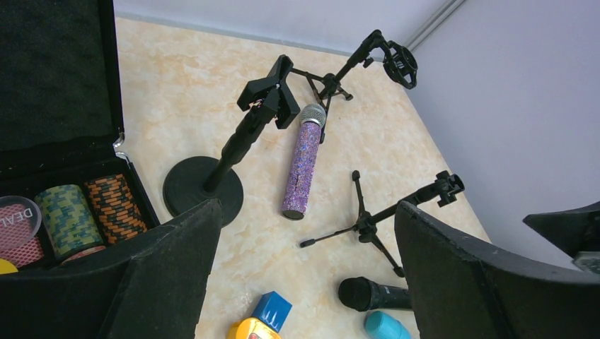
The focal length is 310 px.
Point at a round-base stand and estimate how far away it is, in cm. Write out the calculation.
Pixel: (184, 194)
Opposite edges: (165, 181), (242, 197)
Apparent size = √((242 − 165)² + (197 − 181)²) = 79 px
Actual size ≈ 10.6 cm
Depth = focal length × actual size / apparent size = 310 × 10.6 / 79 = 41.6 cm
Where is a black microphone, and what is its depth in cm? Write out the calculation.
Pixel: (365, 296)
Opposite edges: (374, 282), (375, 309)
Apparent size = √((375 − 374)² + (309 − 282)²) = 27 px
Actual size ≈ 3.9 cm
Depth = focal length × actual size / apparent size = 310 × 3.9 / 27 = 44.8 cm
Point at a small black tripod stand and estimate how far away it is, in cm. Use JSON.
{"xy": [446, 186], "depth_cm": 41.0}
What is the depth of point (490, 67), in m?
0.800
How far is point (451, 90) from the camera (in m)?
0.887
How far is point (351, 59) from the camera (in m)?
0.569
